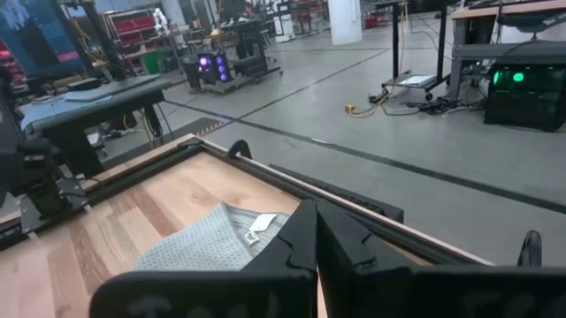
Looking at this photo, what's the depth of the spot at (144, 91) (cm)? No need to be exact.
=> 107 cm
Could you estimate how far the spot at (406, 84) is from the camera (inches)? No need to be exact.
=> 125 in
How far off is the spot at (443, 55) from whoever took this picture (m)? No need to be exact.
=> 3.07 m
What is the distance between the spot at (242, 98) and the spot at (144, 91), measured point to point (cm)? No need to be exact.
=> 342 cm
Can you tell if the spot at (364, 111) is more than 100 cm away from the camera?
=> yes
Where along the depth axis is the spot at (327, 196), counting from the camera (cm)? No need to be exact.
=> 52 cm
